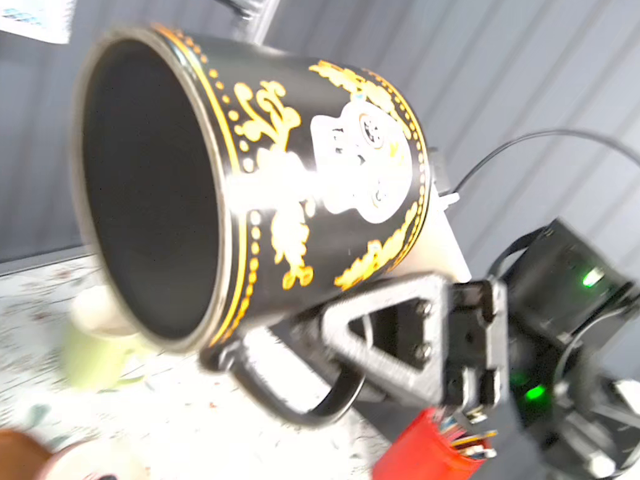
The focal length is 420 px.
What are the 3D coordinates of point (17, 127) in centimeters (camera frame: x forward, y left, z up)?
(53.4, 37.6, 12.9)

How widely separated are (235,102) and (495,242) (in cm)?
59.9

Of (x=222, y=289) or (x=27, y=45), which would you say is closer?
(x=222, y=289)

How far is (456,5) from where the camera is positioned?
610 millimetres

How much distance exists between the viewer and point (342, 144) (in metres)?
0.147

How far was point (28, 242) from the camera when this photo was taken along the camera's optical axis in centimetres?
64.6

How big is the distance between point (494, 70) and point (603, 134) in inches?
6.57

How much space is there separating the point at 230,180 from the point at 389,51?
616mm

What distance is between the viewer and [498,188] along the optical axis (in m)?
0.624

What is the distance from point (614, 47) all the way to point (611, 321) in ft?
1.441

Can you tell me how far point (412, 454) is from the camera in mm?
580

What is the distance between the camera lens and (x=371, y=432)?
0.716 m

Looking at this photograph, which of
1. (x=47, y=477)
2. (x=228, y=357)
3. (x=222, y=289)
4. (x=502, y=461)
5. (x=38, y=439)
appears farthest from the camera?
(x=502, y=461)

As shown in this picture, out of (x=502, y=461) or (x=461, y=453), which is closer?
(x=461, y=453)

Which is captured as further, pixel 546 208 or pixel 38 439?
pixel 546 208

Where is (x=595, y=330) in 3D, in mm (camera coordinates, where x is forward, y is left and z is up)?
(262, -178, -55)

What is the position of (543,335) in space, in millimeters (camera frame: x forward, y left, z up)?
(267, -146, -59)

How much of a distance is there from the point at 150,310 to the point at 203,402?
0.483 m

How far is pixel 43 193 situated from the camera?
61.6 centimetres

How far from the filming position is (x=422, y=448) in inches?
22.46

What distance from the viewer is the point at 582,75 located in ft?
1.831

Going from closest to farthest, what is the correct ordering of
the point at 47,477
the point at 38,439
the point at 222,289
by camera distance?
the point at 222,289
the point at 47,477
the point at 38,439

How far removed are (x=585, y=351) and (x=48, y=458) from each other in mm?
505
